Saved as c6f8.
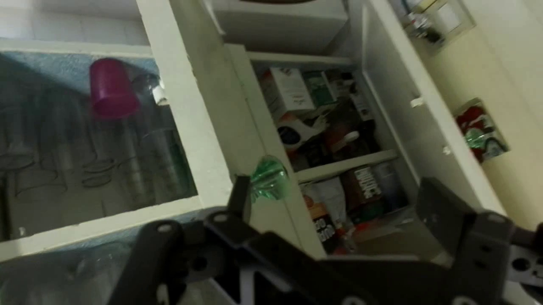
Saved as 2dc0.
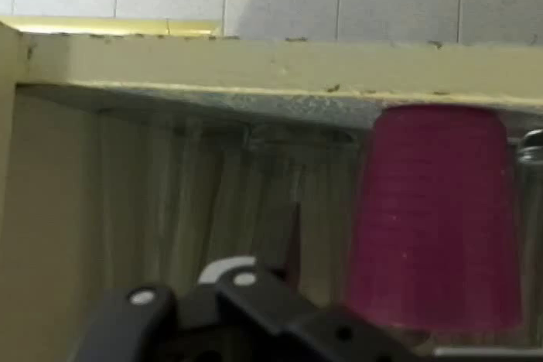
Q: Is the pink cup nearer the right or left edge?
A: Right.
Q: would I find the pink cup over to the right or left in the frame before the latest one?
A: Left.
